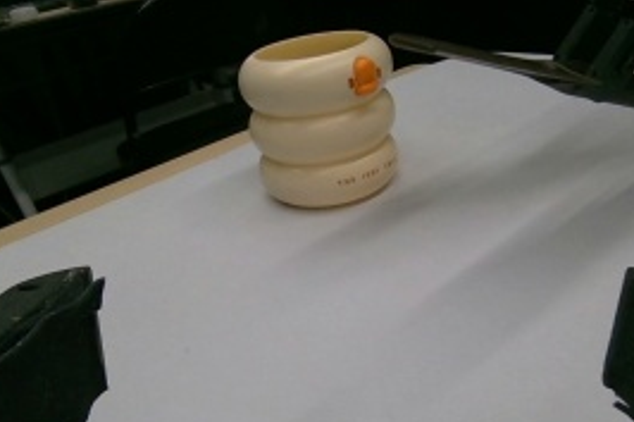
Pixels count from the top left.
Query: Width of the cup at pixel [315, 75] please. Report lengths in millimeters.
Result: 95 mm
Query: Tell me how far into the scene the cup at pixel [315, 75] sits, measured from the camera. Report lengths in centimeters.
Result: 31 cm
